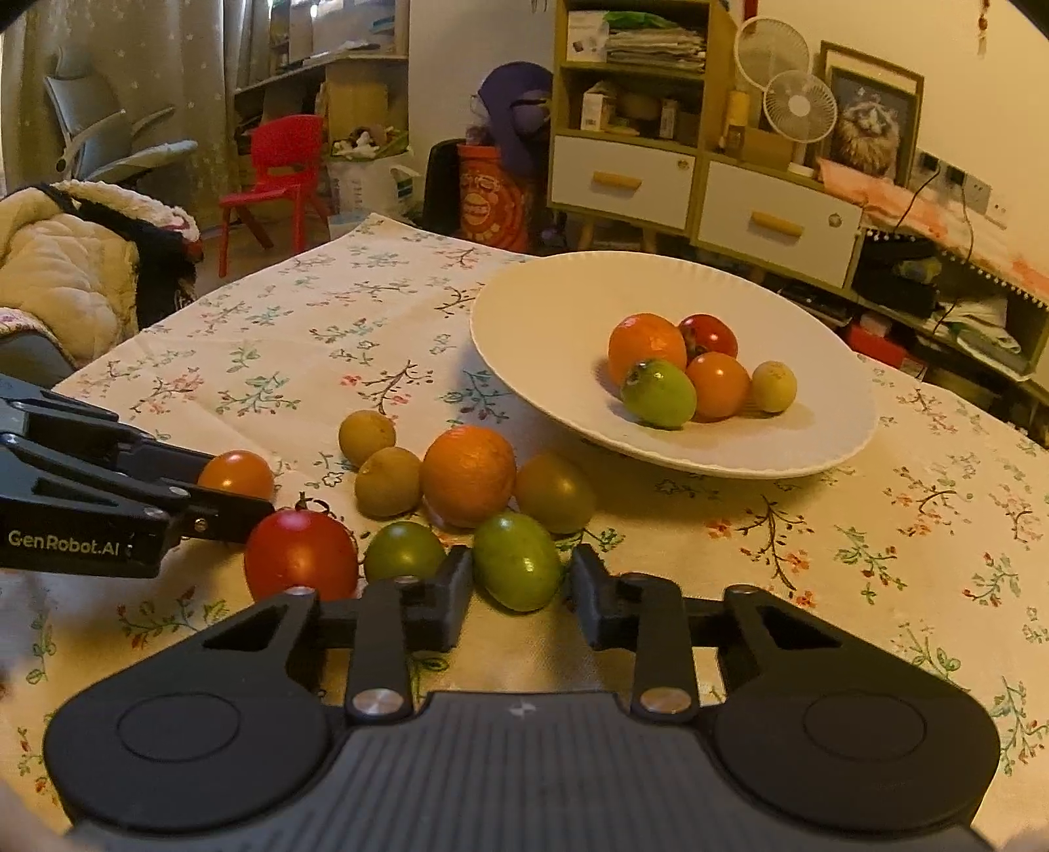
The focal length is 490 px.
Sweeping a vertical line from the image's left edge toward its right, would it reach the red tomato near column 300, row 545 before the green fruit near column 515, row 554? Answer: Yes.
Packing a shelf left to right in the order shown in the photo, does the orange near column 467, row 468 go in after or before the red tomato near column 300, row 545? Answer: After.
